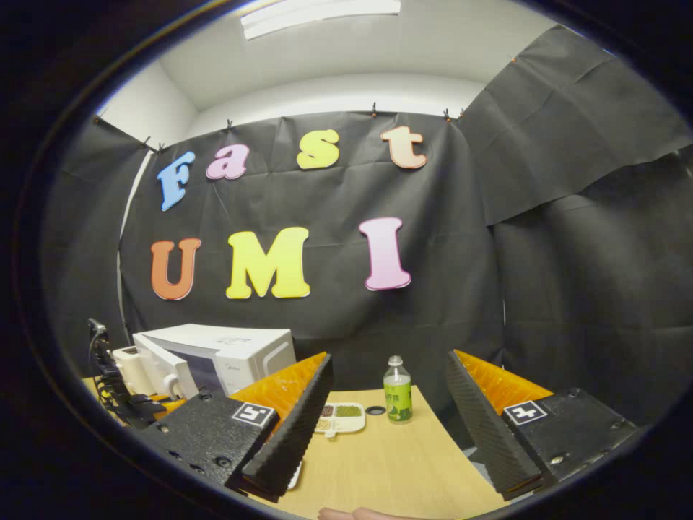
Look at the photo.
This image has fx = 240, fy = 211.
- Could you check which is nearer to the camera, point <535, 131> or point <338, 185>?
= point <535, 131>
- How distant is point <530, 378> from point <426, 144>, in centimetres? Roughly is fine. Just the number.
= 115
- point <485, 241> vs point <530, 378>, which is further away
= point <485, 241>
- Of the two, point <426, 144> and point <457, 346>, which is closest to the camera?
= point <457, 346>
